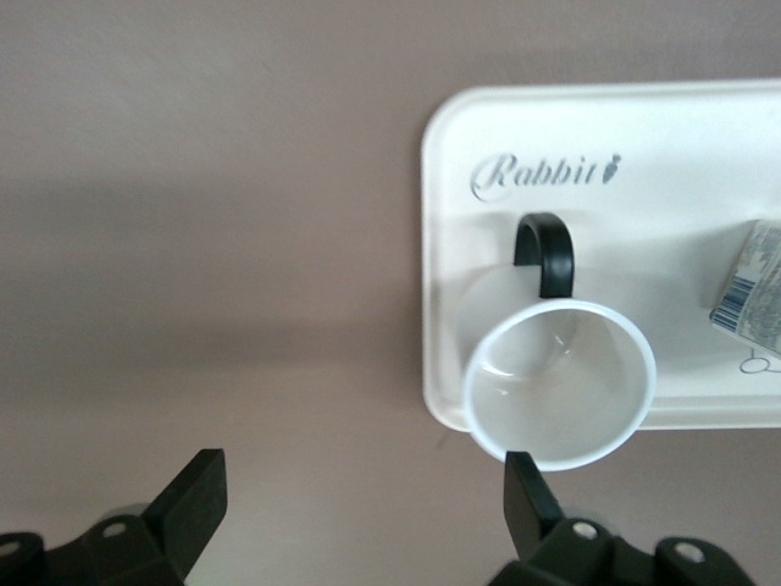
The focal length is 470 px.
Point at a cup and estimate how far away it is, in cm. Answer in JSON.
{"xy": [559, 369], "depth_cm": 30.9}
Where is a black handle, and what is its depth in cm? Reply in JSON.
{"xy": [543, 243], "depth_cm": 22.5}
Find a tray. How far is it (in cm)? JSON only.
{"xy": [660, 173], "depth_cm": 27.7}
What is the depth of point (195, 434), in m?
0.348
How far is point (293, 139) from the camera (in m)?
0.277
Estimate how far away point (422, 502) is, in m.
0.365
